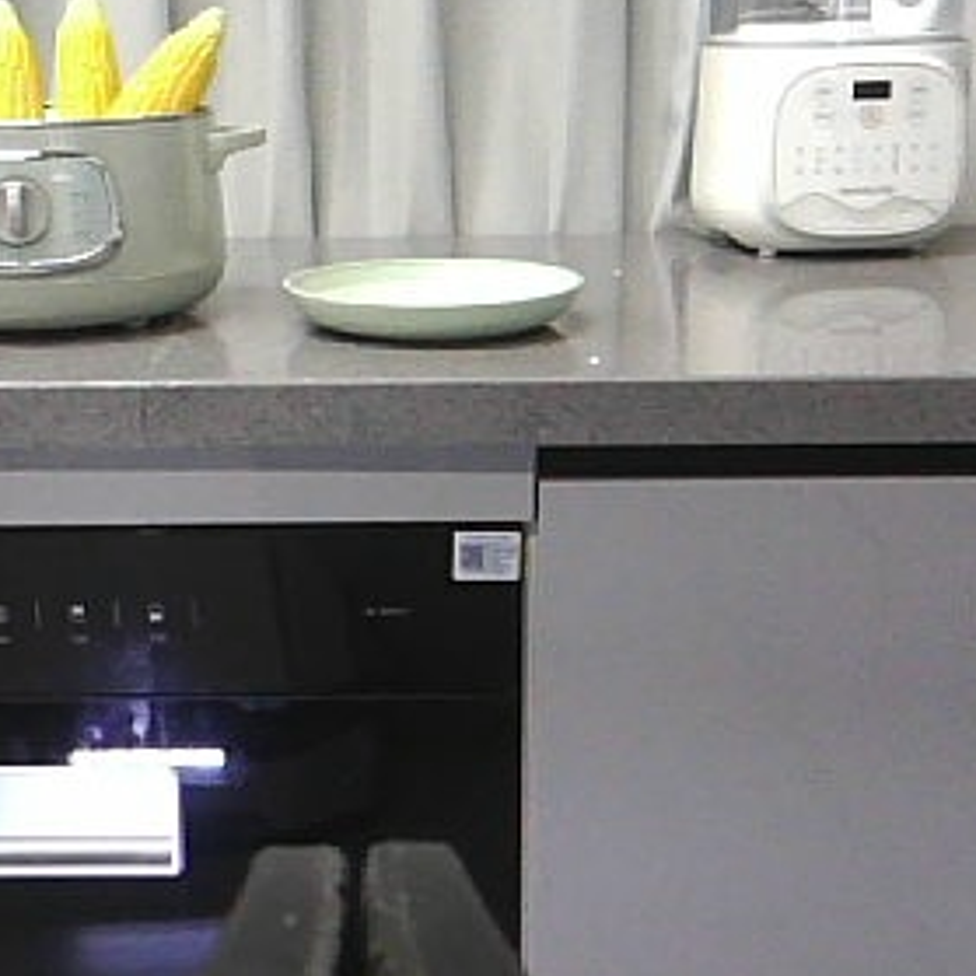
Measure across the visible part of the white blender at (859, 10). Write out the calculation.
Physical size ≈ 21.3 cm
Opposite edges: (703, 9), (962, 11)
Apparent size = √((962 - 703)² + (11 - 9)²) = 259 px
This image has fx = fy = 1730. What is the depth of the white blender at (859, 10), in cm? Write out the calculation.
Depth = focal length · physical size / apparent size = 1730 · 21.3 / 259 = 142.3 cm
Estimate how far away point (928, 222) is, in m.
1.439
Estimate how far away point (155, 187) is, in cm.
109.9
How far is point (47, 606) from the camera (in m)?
1.049
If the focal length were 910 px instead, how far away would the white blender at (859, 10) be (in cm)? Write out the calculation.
Depth = focal length · physical size / apparent size = 910 · 21.3 / 259 = 74.8 cm
